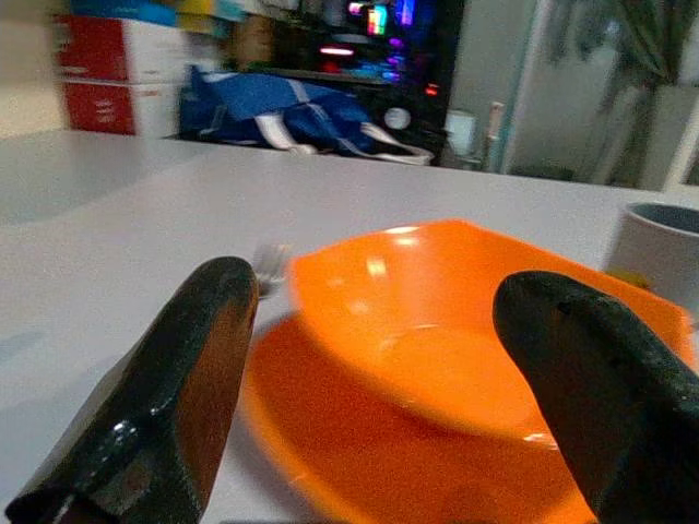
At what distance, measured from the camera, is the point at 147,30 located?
0.832 meters

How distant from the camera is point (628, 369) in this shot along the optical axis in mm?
64

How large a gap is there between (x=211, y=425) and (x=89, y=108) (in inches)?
37.50

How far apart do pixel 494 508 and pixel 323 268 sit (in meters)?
0.140

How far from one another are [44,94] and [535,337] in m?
0.999

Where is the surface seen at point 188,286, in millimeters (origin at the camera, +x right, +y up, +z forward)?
(-30, -5, 81)

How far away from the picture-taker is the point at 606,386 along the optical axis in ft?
0.221

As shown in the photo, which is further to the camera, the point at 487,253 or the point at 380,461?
the point at 487,253

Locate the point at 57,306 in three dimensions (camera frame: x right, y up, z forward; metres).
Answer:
(-0.188, -0.030, 0.281)

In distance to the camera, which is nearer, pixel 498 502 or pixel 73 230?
pixel 498 502

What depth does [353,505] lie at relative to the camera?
16.1 cm

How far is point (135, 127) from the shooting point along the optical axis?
83.4cm

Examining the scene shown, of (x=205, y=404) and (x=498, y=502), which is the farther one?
(x=498, y=502)

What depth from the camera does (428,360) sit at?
25.4 cm

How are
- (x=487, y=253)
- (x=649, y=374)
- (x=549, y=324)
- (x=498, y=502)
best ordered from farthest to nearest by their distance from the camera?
(x=487, y=253) → (x=498, y=502) → (x=549, y=324) → (x=649, y=374)

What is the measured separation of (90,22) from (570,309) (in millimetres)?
973

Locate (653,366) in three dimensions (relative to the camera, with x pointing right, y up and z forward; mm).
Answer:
(43, -15, 62)

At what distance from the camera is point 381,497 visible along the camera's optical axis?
0.166 meters

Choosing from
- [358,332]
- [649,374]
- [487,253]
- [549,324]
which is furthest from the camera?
[487,253]

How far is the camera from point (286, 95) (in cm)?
87.2

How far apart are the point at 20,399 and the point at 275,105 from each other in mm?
751

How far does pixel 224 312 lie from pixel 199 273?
0.012 metres

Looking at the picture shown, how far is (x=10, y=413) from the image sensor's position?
200mm
